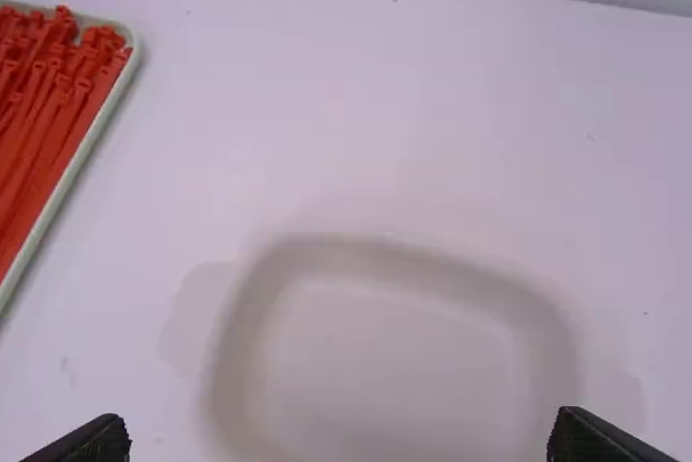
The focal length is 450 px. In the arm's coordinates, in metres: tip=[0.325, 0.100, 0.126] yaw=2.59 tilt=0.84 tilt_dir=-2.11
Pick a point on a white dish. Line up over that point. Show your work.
White dish: pixel (393, 258)
Spot straight below the gripper: (346, 448)
Offset right in the image ≈ 0.029 m
Offset up in the image ≈ 0.101 m
Image right, in the arm's axes = (cos(yaw), sin(yaw)) = (cos(2.59), sin(2.59)) = (-0.852, 0.524)
Image up, in the arm's axes = (-sin(yaw), cos(yaw)) = (-0.524, -0.852)
Move = offset right × image right + offset up × image up = 0.029 × (-0.852, 0.524) + 0.101 × (-0.524, -0.852) = (-0.078, -0.071) m
Goal = tip + move = (0.325, 0.100) + (-0.078, -0.071) = (0.247, 0.029) m
Length of the move = √((-0.078)² + (-0.071)²) = 0.105 m
Lined up to begin with (within 0.02 m)? 0.105 ≥ 0.02, so no
